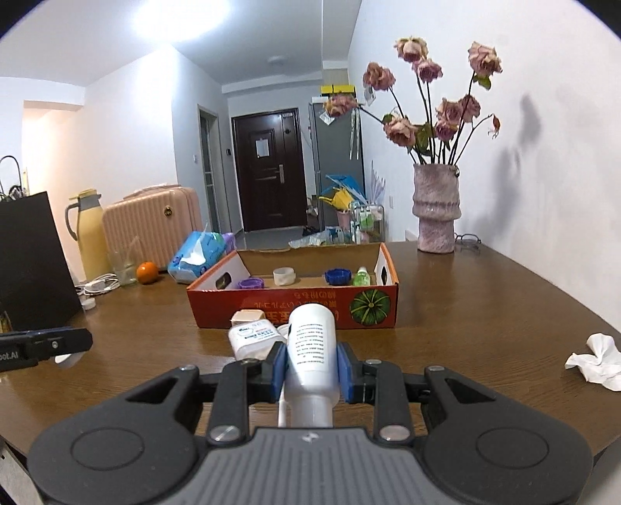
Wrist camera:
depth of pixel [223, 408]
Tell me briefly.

That's 6.6 centimetres.

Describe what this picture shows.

A black gripper holds a white bottle over a brown table with an open red box, a vase of dried pink flowers, a pink suitcase and a yellow jug, with a dark door in the background.

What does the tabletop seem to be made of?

The tabletop seems to be made of brown wood.

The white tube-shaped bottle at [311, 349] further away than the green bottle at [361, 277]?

no

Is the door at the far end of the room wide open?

No, it is closed.

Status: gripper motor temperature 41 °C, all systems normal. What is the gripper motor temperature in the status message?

The gripper motor temperature is 41 °C.

